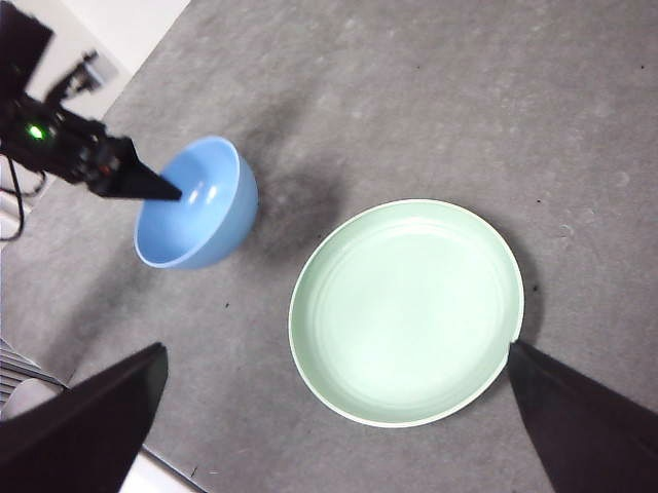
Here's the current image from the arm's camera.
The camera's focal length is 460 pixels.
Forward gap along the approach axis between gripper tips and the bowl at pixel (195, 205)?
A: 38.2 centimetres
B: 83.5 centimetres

A

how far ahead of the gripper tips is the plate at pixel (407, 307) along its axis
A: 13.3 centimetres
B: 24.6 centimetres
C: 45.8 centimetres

B

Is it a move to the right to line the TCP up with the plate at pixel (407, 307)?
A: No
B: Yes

B

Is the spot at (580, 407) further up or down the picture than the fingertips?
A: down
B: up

A

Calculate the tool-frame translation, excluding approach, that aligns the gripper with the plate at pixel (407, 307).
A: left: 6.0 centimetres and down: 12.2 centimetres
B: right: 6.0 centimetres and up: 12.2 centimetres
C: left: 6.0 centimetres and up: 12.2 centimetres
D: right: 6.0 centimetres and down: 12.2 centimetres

D

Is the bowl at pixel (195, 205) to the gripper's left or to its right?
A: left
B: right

A

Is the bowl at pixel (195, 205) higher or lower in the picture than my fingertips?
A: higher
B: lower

A

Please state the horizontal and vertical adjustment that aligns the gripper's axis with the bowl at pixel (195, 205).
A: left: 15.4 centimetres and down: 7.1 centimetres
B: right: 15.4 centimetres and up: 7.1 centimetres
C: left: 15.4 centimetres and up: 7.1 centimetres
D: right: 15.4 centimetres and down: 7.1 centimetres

A

